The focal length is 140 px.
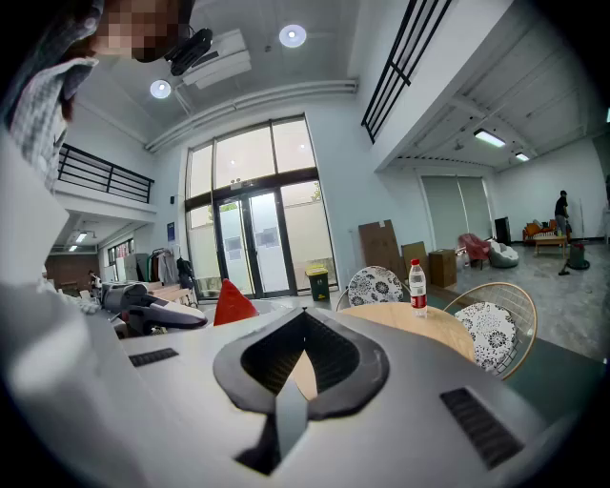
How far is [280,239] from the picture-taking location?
9.651 feet

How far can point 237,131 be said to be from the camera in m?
3.02

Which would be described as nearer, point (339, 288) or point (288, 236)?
point (339, 288)

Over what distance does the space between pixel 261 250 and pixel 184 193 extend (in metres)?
2.58

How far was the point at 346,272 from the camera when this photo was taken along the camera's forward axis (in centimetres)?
255.0

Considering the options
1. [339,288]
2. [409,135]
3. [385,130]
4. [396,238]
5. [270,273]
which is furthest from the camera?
[270,273]

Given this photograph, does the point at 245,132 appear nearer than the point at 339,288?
No

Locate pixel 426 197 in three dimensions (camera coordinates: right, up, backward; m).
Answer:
(2.572, 0.860, -2.457)

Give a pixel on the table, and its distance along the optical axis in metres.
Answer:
[410, 319], 0.416 metres

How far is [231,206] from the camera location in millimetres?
3018

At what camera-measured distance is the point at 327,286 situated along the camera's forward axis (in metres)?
2.44

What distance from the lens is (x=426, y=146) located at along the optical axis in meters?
1.88

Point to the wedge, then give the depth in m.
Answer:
(233, 304), 0.150 m

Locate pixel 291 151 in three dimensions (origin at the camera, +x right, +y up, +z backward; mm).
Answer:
(-305, 1978, -2968)

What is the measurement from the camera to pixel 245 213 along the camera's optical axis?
2.99 m

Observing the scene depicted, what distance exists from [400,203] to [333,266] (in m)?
1.86

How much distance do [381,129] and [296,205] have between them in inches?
88.28

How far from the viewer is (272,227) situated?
116.56 inches

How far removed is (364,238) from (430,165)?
2411 millimetres
